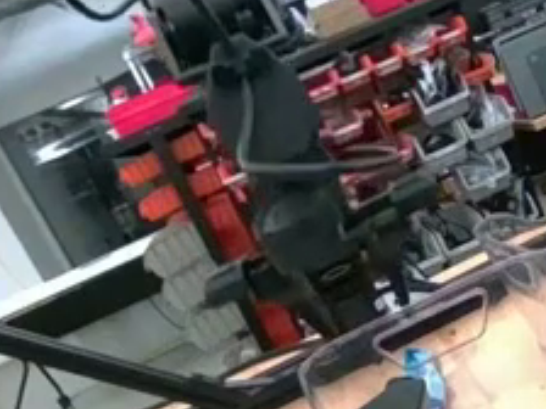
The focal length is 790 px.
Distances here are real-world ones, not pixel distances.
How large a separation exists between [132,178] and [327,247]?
2377 millimetres

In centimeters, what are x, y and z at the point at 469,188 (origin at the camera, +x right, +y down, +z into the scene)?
(58.3, -5.2, 230.9)

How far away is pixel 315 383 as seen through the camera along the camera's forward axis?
2.482 feet

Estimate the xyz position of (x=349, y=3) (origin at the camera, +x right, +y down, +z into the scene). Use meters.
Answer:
(0.227, -0.570, 2.306)

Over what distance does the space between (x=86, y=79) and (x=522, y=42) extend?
3.640 metres

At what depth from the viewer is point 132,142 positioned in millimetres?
2784

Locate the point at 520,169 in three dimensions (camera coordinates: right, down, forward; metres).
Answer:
(0.775, -0.118, 2.407)

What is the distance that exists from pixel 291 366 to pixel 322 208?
0.324m

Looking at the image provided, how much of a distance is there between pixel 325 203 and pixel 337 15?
1.886m

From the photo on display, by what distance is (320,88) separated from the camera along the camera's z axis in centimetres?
232.3

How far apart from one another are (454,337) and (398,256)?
193 mm

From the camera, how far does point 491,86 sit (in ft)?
7.567

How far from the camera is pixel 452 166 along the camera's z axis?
90.39 inches

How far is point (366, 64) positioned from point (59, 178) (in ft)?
11.502

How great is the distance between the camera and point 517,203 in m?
2.332

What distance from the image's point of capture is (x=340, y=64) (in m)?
2.325

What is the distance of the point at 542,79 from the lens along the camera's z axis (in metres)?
2.249

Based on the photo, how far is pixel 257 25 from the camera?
0.552 m
